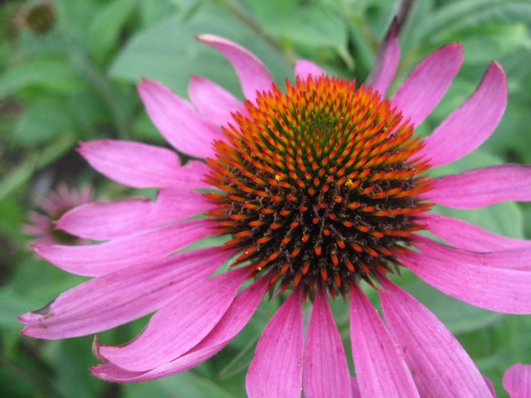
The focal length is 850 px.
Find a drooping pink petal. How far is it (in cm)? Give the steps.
Location: (121, 296)
Opposite edges: (24, 333), (231, 253)
Span in the image = sqrt((231 - 24)**2 + (333 - 253)**2) = 222 px
Actual span ~ 3.6 cm
Depth = focal length * actual span / span in the image = 850 * 3.6 / 222 = 13.8 cm
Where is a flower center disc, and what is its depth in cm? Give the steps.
Location: (318, 183)
Opposite edges: (208, 197), (425, 168)
Span in the image = sqrt((425 - 208)**2 + (197 - 168)**2) = 219 px
Actual span ~ 3.8 cm
Depth = focal length * actual span / span in the image = 850 * 3.8 / 219 = 14.7 cm
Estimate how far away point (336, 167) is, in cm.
14.5
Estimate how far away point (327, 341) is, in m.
0.14
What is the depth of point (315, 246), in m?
0.14
